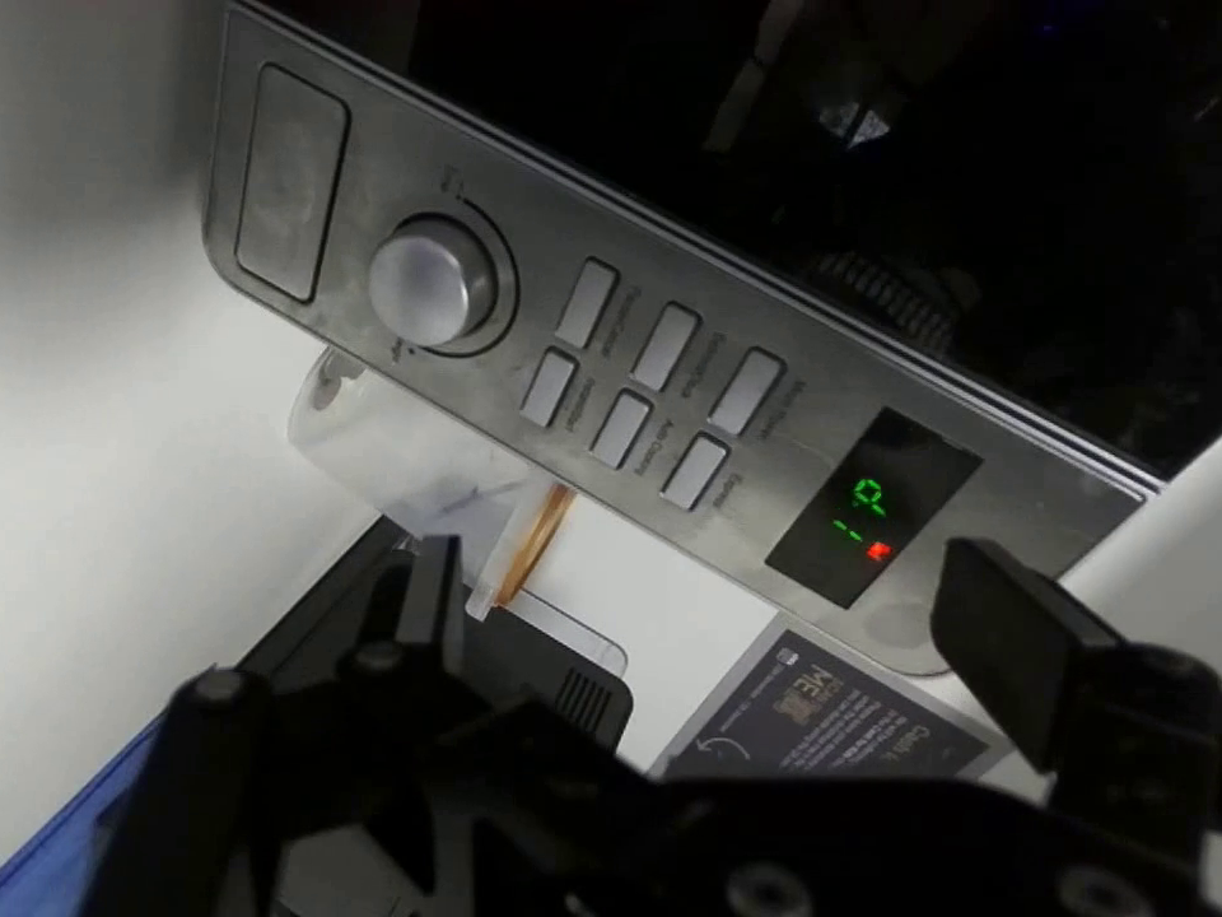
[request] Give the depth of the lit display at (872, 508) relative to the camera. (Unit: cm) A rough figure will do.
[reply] 22 cm
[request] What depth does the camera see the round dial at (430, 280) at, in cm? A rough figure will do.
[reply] 23 cm
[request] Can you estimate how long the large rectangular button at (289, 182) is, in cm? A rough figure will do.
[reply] 6 cm
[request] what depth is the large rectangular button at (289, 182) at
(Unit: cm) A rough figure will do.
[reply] 24 cm
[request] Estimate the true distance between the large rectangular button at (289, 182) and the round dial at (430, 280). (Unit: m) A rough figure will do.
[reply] 0.05 m
